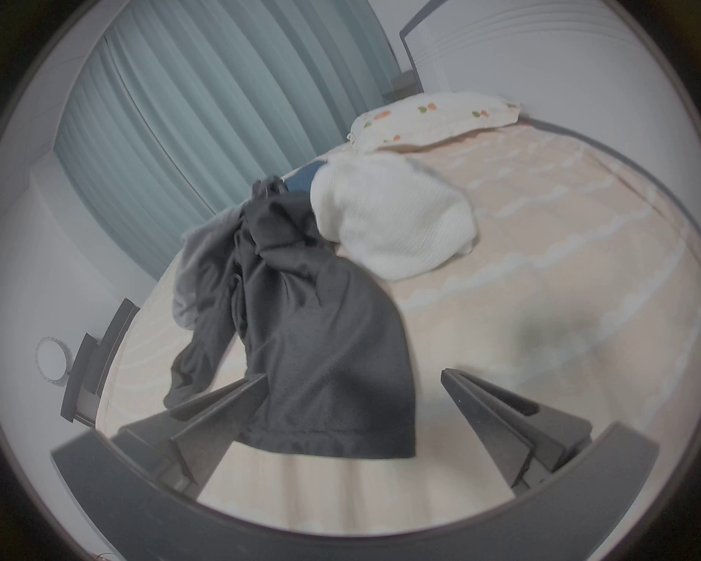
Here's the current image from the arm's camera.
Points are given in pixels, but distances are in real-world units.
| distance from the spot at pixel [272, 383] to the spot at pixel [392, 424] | 10.0 centimetres |
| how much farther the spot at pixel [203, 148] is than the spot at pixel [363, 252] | 80.4 centimetres |
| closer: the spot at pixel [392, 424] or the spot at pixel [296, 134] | The spot at pixel [392, 424] |
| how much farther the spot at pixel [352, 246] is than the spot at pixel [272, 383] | 3.8 centimetres |
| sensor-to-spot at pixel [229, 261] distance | 26.6 centimetres |
